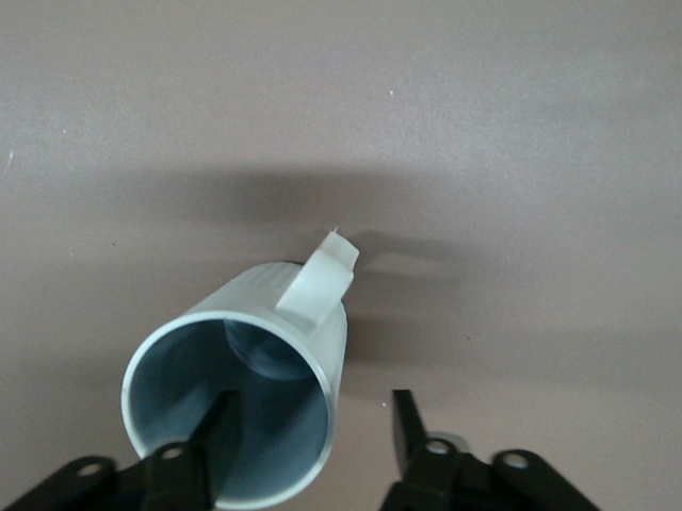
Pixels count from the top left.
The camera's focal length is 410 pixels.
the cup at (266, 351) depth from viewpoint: 246mm.
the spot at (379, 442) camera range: 261mm.
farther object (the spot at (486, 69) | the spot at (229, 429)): The spot at (486, 69).
